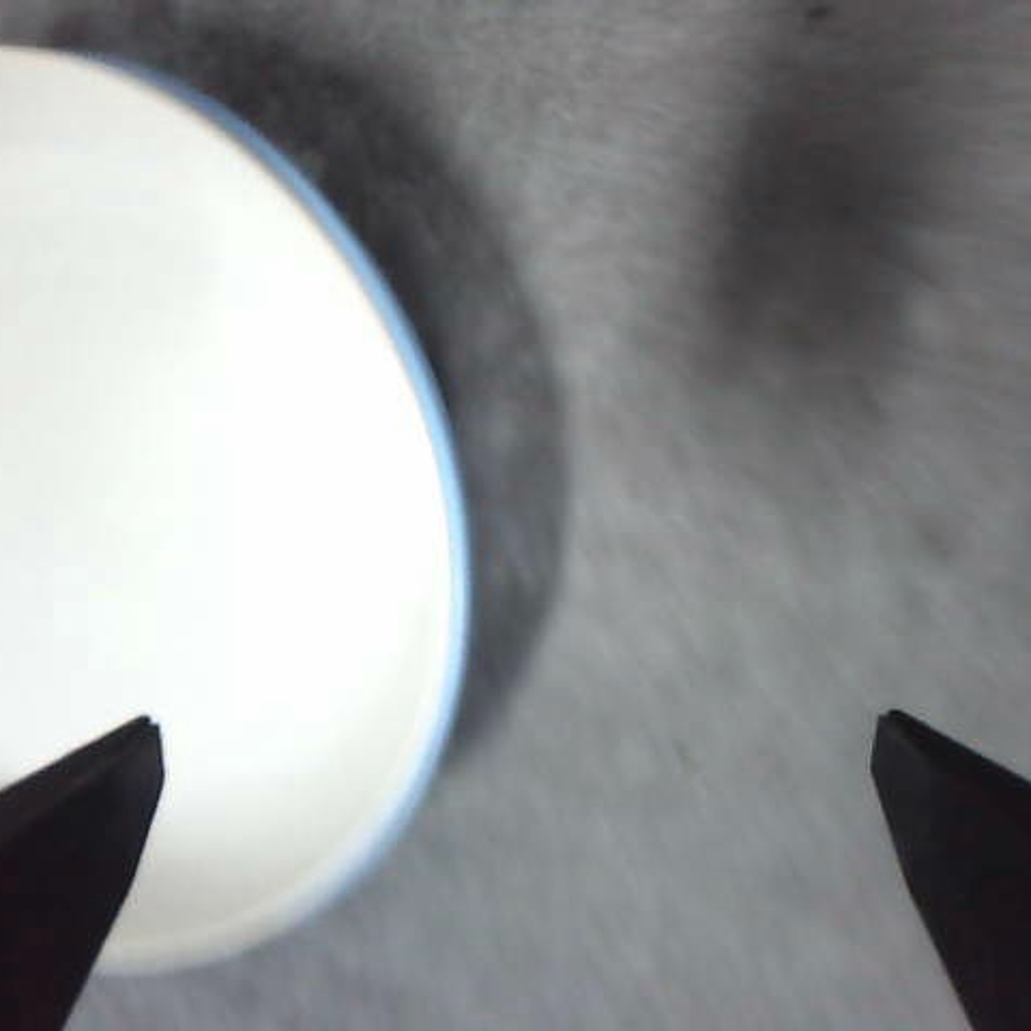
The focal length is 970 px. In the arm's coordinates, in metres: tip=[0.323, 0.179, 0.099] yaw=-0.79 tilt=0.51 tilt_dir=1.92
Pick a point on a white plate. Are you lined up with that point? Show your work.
White plate: pixel (136, 460)
Where the gripper would land: (690, 613)
Gap right in the image ≈ -0.120 m
Gap up in the image ≈ 0.025 m
Image right, in the arm's axes = (cos(yaw), sin(yaw)) = (cos(-0.79), sin(-0.79)) = (0.704, -0.710)
Image up, in the arm's axes = (-sin(yaw), cos(yaw)) = (0.710, 0.704)
Move = gap right * image right + gap up * image up = -0.120 * (0.704, -0.710) + 0.025 * (0.710, 0.704) = (-0.067, 0.103) m
Goal = tip + move = (0.323, 0.179) + (-0.067, 0.103) = (0.256, 0.282) m
Length of the move = sqrt((-0.067)^2 + 0.103^2) = 0.123 m
Lined up (within 0.02 m)? 0.123 >= 0.02, so no
